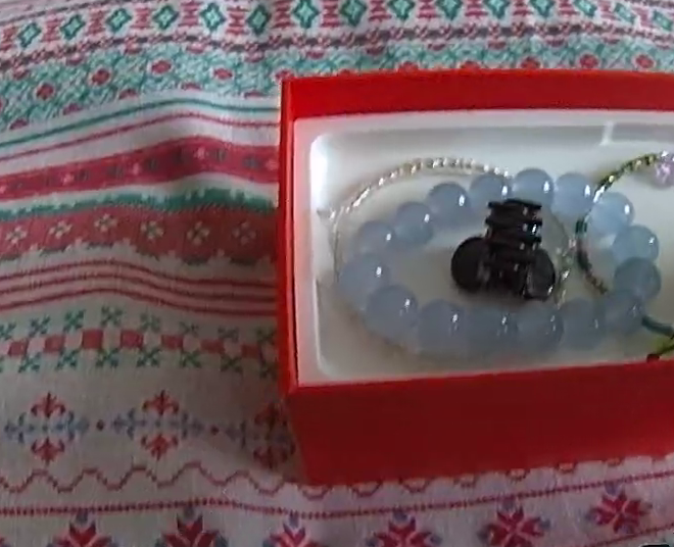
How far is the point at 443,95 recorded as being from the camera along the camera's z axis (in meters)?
0.204

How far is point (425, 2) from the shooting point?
0.907ft

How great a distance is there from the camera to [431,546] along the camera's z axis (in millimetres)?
180

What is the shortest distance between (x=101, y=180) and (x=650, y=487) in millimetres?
197

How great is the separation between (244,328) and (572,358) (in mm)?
96

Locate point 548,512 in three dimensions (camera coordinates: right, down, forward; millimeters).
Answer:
(56, 63, 185)

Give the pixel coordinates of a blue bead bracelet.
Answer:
(386, 302)

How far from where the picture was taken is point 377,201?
0.646 feet

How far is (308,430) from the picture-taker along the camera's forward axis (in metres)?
0.163

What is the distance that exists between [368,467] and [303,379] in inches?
1.40

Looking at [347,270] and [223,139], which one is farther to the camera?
[223,139]

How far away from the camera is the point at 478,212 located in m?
0.192

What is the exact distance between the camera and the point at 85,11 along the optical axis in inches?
10.90

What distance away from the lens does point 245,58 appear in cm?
27.1

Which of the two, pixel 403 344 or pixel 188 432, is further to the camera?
pixel 188 432

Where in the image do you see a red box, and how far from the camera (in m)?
(590, 407), 0.161 m

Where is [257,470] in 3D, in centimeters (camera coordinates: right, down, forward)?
(-2.1, 5.1, 19.2)

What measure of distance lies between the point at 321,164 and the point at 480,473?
0.309 feet

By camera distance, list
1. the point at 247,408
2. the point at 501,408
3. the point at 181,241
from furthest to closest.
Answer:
1. the point at 181,241
2. the point at 247,408
3. the point at 501,408
